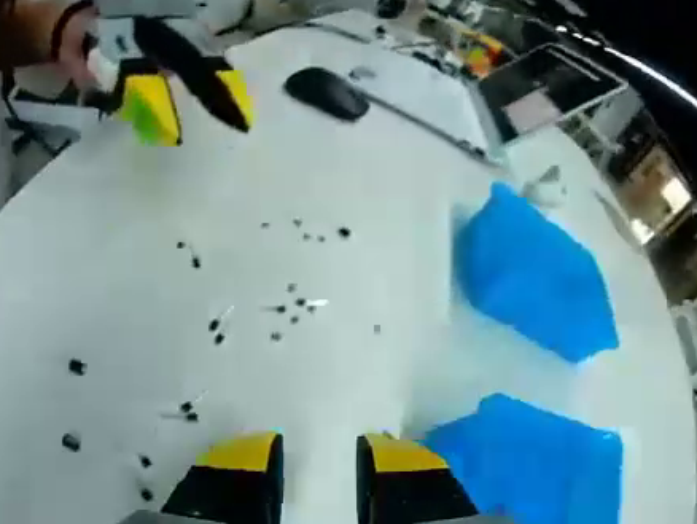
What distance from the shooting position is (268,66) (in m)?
0.386

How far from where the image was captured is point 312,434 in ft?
0.506

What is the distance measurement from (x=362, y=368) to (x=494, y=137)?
0.416 meters

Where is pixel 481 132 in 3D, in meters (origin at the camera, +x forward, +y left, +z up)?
(0.479, -0.214, 0.205)

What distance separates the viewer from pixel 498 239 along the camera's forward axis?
9.74 inches

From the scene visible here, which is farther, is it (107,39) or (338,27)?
(338,27)

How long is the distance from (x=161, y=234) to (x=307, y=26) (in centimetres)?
63.9

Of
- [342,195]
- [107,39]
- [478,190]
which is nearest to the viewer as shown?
[107,39]

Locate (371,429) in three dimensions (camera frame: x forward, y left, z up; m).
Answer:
(0.167, -0.014, -0.091)

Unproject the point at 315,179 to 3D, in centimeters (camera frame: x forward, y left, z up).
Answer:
(27.0, 2.6, 6.8)

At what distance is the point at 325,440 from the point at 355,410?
2.5 centimetres

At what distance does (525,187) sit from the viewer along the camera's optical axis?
17.67 inches

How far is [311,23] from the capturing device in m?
0.611

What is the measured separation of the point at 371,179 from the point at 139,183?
0.645 ft

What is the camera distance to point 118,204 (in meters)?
0.184

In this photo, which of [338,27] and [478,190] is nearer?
[478,190]

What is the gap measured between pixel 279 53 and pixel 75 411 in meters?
0.501

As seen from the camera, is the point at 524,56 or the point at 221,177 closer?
the point at 221,177

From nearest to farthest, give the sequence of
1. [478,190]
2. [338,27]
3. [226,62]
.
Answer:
[226,62], [478,190], [338,27]

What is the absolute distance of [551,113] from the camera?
37.2cm

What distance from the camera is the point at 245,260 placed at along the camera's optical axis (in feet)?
0.653

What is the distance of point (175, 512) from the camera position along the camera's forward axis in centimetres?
5.5

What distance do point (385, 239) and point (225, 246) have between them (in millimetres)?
122
